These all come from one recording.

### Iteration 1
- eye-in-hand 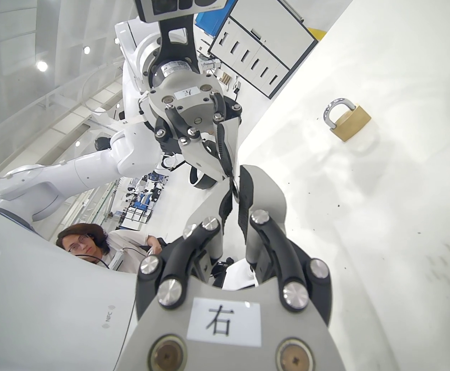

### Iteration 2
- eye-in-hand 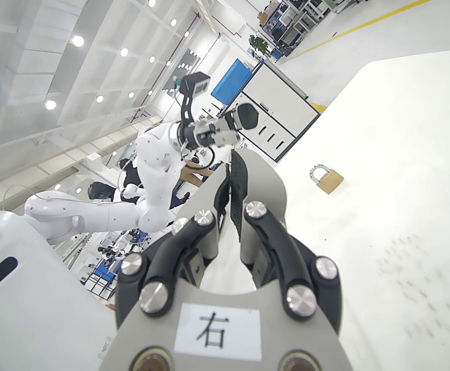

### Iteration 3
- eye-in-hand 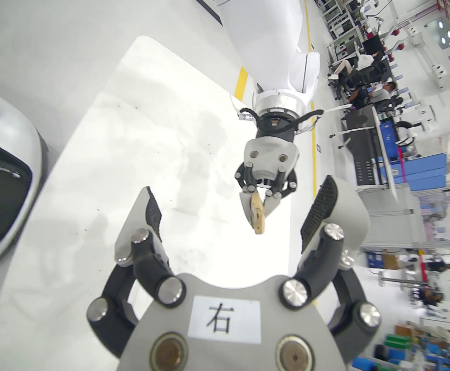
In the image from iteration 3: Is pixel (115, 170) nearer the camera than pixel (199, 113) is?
Yes
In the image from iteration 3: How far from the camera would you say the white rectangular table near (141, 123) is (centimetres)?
34.9 cm
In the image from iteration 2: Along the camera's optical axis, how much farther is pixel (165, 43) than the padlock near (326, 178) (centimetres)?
462.6 cm
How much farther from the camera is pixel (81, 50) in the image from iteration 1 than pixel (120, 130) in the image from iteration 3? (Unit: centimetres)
314.0 cm
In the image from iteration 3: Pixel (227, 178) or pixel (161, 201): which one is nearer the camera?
Pixel (161, 201)
